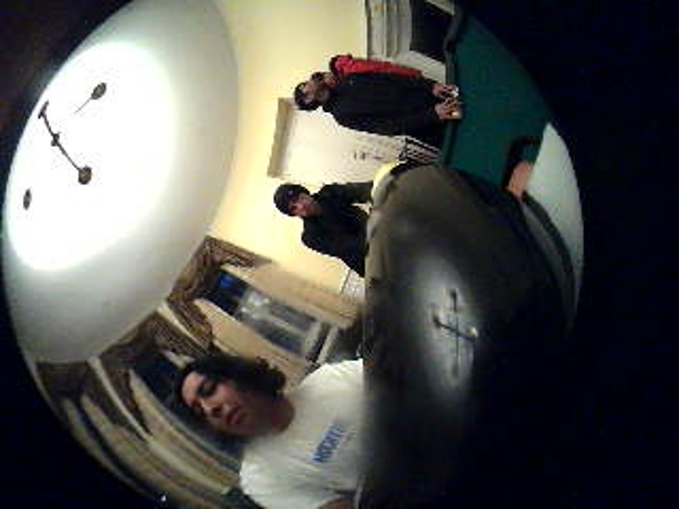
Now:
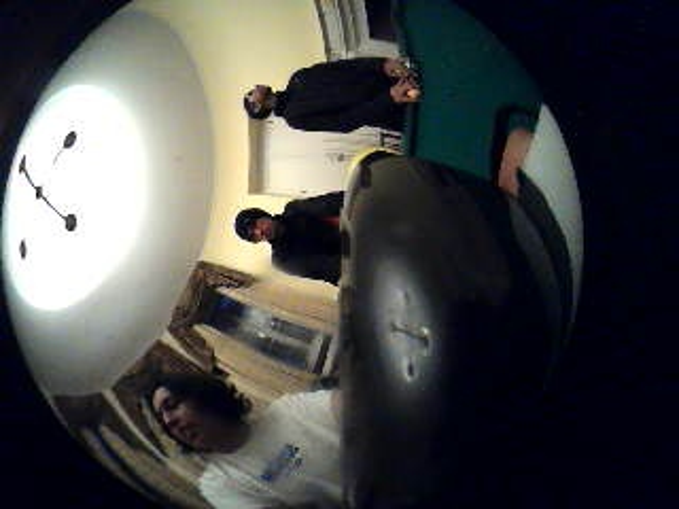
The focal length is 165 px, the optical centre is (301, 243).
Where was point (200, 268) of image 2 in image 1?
[207, 243]
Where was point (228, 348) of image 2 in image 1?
[226, 327]
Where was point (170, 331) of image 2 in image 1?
[168, 303]
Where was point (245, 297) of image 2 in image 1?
[249, 277]
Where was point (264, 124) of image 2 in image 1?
[293, 111]
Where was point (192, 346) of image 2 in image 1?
[189, 321]
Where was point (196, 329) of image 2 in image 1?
[196, 304]
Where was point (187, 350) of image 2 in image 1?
[184, 325]
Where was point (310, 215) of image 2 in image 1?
[345, 199]
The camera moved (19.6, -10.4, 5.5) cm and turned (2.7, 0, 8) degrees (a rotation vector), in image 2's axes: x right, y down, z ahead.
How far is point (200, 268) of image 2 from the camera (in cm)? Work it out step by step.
Match in image 1: (207, 243)
Lens distortion: too large to triangulate
Depth ≈ 314.6 cm
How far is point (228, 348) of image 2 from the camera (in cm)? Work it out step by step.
Match in image 1: (226, 327)
Lens distortion: too large to triangulate
Depth ≈ 242.0 cm
